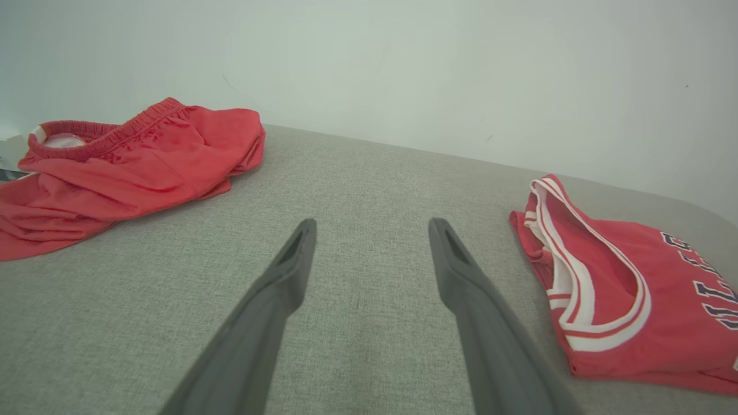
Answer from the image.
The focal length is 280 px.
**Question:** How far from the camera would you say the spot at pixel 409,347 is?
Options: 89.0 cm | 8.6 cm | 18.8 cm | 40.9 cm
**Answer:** 18.8 cm

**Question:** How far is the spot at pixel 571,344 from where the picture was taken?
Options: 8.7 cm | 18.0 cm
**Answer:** 18.0 cm

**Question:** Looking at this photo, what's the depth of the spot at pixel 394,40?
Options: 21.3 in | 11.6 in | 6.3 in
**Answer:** 21.3 in

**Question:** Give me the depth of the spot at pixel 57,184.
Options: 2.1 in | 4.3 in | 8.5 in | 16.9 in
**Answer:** 8.5 in

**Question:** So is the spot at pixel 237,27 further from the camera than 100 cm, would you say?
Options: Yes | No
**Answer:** No

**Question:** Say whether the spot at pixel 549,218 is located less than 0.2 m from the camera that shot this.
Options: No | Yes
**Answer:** No

